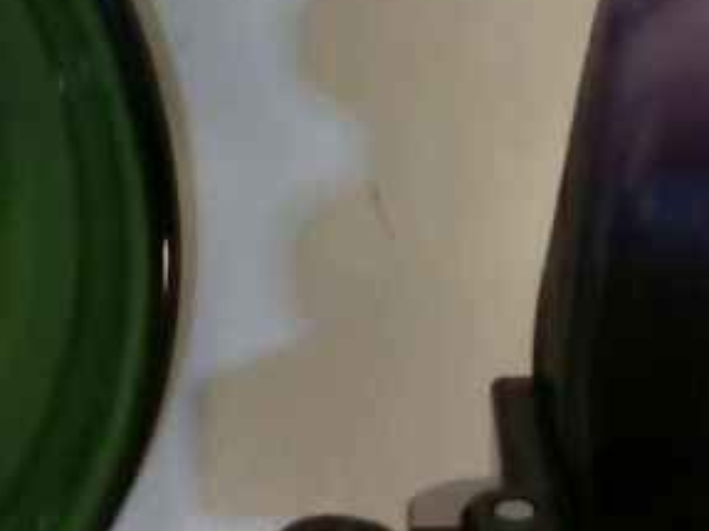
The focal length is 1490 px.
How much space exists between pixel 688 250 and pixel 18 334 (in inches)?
6.37

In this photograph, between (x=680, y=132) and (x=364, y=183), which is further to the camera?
(x=364, y=183)

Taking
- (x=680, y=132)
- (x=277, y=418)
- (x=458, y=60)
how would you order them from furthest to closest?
(x=277, y=418)
(x=458, y=60)
(x=680, y=132)

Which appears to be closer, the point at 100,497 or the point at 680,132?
the point at 680,132

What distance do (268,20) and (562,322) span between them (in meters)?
0.12

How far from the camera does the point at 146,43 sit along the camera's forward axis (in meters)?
0.24

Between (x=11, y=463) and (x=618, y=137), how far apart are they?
0.17 metres

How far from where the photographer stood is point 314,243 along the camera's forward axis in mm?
274

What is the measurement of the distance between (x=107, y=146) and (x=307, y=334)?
0.05 meters

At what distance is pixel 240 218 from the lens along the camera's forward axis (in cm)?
27.5

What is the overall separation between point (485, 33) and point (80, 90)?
70 mm

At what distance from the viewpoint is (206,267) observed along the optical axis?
27.9 cm

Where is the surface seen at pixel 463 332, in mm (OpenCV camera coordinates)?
(20, 12, 274)

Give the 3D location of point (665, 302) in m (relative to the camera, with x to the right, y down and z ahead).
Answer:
(0.032, 0.004, 0.153)

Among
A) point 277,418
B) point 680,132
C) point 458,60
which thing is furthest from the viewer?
point 277,418

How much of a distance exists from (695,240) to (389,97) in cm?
12.0

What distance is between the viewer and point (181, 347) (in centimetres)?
28.4

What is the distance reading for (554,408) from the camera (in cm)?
16.5

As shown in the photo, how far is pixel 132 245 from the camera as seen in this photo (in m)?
0.25

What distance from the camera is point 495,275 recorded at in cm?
27.0

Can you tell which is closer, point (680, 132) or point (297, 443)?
point (680, 132)

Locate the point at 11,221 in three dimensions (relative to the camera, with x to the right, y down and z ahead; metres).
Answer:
(-0.063, -0.008, 0.276)

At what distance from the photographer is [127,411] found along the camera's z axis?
26.1cm
